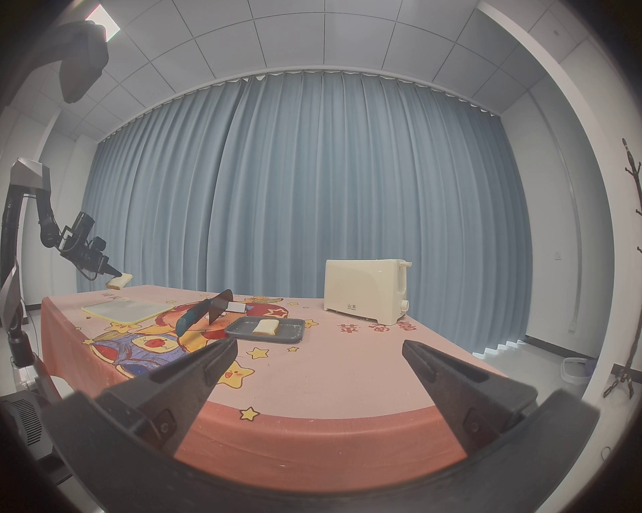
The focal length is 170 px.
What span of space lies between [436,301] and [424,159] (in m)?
1.167

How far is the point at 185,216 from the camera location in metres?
1.192

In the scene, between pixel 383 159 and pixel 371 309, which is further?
pixel 383 159

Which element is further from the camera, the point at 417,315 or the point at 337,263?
the point at 417,315

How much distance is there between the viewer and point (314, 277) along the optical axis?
1.188m

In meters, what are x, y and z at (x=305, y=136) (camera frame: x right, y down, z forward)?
(-0.127, -0.964, 1.241)

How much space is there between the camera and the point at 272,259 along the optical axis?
1199mm

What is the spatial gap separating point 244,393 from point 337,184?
1273 mm

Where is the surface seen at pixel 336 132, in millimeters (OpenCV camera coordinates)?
(122, -1008, 1238)

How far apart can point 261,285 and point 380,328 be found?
0.988m

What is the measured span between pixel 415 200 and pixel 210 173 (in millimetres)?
1643

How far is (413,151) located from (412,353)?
162.4 cm

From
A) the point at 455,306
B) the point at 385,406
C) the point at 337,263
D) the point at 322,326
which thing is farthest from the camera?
the point at 455,306

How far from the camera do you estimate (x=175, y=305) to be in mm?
450

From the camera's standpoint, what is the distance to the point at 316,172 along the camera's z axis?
1208 millimetres

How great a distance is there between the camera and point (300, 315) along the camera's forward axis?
0.478 metres

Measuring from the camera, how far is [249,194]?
4.058ft

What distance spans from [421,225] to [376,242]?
1.266 feet

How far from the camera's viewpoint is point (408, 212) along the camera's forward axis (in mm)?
1211

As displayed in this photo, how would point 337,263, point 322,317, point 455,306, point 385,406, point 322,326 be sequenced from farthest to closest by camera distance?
point 455,306 > point 337,263 > point 322,317 > point 322,326 > point 385,406

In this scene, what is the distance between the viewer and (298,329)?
35.6cm

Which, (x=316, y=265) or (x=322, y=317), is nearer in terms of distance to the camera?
(x=322, y=317)

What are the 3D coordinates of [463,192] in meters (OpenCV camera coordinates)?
(1.227, -0.552, 1.194)
